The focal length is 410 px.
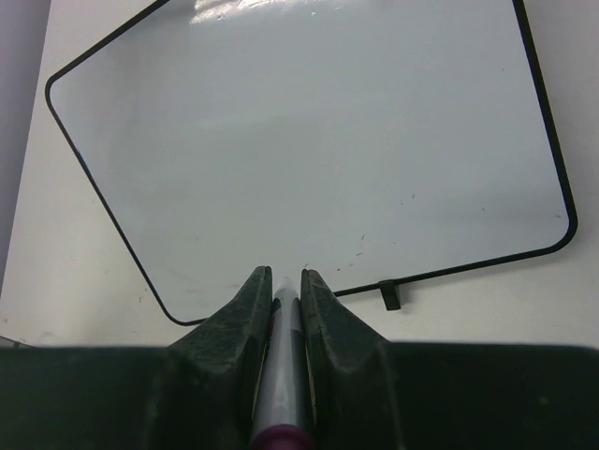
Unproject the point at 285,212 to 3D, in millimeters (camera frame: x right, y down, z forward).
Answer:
(-13, -12, 375)

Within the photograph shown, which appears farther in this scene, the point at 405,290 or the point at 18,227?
the point at 18,227

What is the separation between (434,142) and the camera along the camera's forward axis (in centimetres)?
31.6

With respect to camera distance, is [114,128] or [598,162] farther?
[114,128]

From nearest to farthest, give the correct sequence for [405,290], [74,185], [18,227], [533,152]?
[533,152], [405,290], [74,185], [18,227]

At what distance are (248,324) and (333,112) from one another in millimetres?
269

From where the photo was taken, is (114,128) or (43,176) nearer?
(114,128)

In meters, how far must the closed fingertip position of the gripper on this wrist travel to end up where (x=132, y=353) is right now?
0.117

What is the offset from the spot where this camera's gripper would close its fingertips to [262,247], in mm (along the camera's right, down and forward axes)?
(-31, 4, 247)

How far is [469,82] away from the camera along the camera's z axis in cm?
28.7

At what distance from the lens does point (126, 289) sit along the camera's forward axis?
56.8 cm

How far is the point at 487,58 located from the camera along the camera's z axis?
0.906ft

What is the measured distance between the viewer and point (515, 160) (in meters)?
0.297

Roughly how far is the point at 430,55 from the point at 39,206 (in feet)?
2.271

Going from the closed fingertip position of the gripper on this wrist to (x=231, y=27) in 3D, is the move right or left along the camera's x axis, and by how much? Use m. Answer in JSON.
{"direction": "left", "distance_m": 0.049}

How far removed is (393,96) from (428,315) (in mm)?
198

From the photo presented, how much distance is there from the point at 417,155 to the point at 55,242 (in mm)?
609

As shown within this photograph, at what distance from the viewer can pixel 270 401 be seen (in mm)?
75

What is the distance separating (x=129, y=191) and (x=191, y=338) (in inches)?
14.75

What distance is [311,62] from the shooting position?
0.321 m

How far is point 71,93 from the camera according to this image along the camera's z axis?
40.4cm

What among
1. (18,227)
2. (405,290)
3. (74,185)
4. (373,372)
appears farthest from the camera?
(18,227)

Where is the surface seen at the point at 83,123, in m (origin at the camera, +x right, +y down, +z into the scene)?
(-0.219, -0.103, 0.406)

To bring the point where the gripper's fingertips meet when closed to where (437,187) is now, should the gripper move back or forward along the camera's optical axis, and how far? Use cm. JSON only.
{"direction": "forward", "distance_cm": 17.6}

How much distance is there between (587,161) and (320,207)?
22.2cm

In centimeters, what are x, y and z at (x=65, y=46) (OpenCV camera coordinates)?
(-43.0, -32.7, 73.0)

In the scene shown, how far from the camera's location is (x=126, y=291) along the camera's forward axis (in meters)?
0.568
